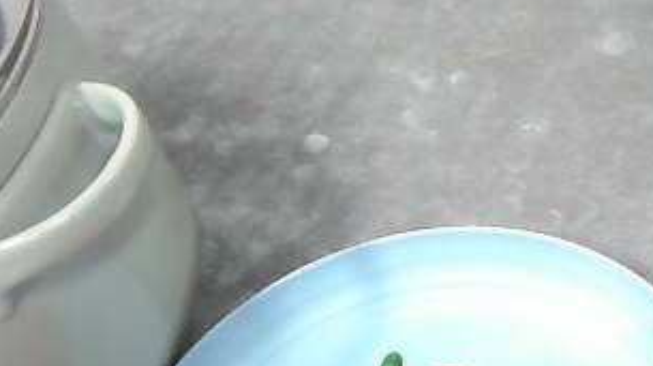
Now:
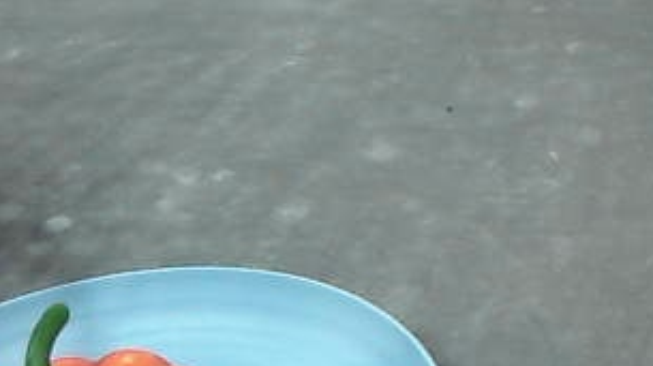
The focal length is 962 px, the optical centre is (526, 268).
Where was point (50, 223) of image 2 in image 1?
[308, 141]
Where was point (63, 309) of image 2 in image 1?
[396, 354]
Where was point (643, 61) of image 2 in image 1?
out of view
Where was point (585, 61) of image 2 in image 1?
out of view
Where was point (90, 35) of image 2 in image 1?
out of view
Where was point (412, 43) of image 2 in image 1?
out of view
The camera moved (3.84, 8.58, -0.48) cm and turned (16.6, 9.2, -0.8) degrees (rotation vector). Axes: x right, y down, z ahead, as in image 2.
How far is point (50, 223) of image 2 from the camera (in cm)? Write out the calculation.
Match in image 1: (308, 141)
Lens distortion: small
With the camera's turn undone = (308, 141) rotated by (-16.6, -9.2, 0.8) degrees = (136, 419)
Shift in y = 419 - 223 = 196 px
Pixels from centre = 419 - 268 = 151 px
Depth = (focal length * move down - pixels from centre * move ahead) / shift = (962 * 8.58 - 151 * (-0.48)) / 196 = (8253.96 - (-72.48)) / 196 = 8326.44 / 196 = 42.5 cm
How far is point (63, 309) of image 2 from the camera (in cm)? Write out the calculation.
Match in image 1: (396, 354)
Lens distortion: small
With the camera's turn undone = (396, 354) rotated by (-16.6, -9.2, 0.8) degrees = (213, 658)
Shift in y = 658 - 309 = 349 px
Pixels from centre = 658 - 268 = 390 px
Depth = (focal length * move down - pixels from centre * move ahead) / shift = (962 * 8.58 - 390 * (-0.48)) / 349 = (8253.96 - (-187.2)) / 349 = 8441.16 / 349 = 24.2 cm
